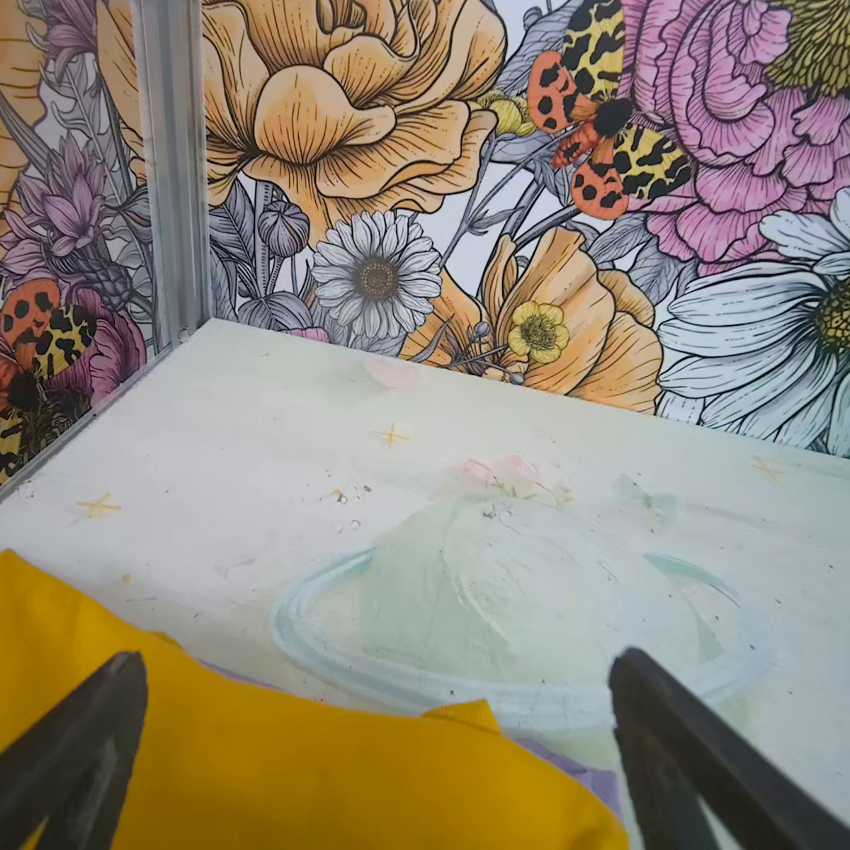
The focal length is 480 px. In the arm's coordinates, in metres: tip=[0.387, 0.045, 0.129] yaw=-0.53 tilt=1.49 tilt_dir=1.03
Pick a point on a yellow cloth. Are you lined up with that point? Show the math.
Yellow cloth: pixel (258, 768)
Going straight down, the gripper lands at: (345, 812)
Offset right in the picture ≈ -0.023 m
Offset up in the picture ≈ 0.010 m
Picture right, in the arm's axes = (cos(yaw), sin(yaw)) = (cos(-0.53), sin(-0.53)) = (0.863, -0.506)
Picture up, in the arm's axes = (-sin(yaw), cos(yaw)) = (0.506, 0.863)
Move = offset right × picture right + offset up × picture up = -0.023 × (0.863, -0.506) + 0.010 × (0.506, 0.863) = (-0.015, 0.020) m
Target = tip + move = (0.387, 0.045) + (-0.015, 0.020) = (0.372, 0.065) m
Distance to move = √((-0.015)² + 0.020²) = 0.025 m
Lined up (within 0.02 m)? 0.025 ≥ 0.02, so no
